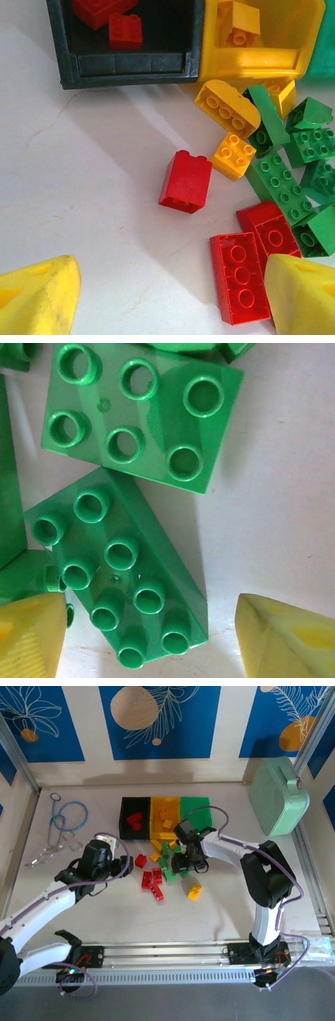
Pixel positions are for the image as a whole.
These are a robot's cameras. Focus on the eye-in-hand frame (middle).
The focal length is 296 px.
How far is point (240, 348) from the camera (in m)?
0.065
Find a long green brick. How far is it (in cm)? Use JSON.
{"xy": [122, 569], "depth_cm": 8.3}
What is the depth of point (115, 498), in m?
0.081
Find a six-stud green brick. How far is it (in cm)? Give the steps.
Position in the image: (142, 412)
Edges: (49, 384), (225, 433)
Span in the image = sqrt((225 - 49)^2 + (433 - 384)^2) = 183 px
Real span ≈ 4.6 cm
Depth = focal length * real span / span in the image = 296 * 4.6 / 183 = 7.4 cm
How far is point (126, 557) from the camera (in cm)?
8.5
